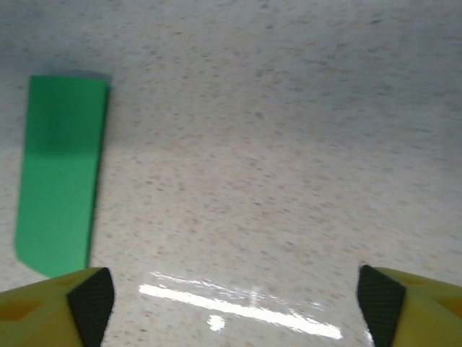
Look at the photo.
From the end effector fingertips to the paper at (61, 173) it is 25.1 cm.
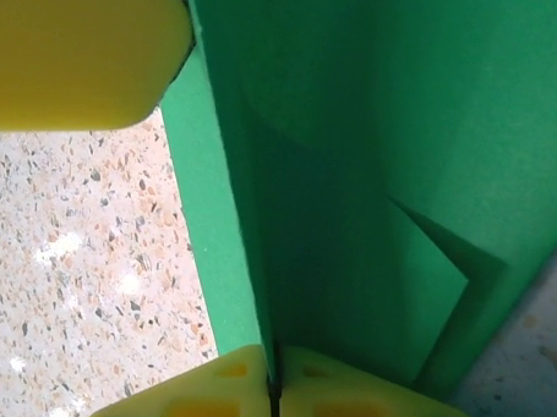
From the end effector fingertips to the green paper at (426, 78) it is 6.0 cm.
